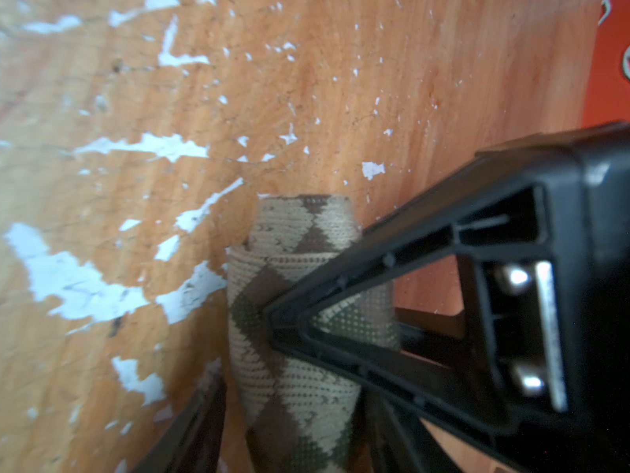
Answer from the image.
Which of the beige-olive argyle sock seen at x=294, y=369 and the surface at x=308, y=55 is the camera farther from?
Options: the surface at x=308, y=55 | the beige-olive argyle sock seen at x=294, y=369
the surface at x=308, y=55
What's the camera depth reading for the surface at x=183, y=153?
Options: 17 cm | 2 cm | 4 cm | 9 cm
9 cm
The surface at x=169, y=218 is how far from the camera?
Options: 9 cm | 6 cm | 3 cm | 4 cm
9 cm
What's the distance from my viewpoint to the surface at x=13, y=241?
Options: 6 cm | 4 cm | 19 cm | 11 cm
6 cm
Can you estimate how far the beige-olive argyle sock seen at x=294, y=369 is from the surface at x=169, y=218?
Options: 6 cm | 4 cm
6 cm
Work out how much farther the surface at x=563, y=94 lies from the camera than the surface at x=102, y=147 does.
Options: 9 cm | 13 cm | 21 cm | 32 cm
32 cm
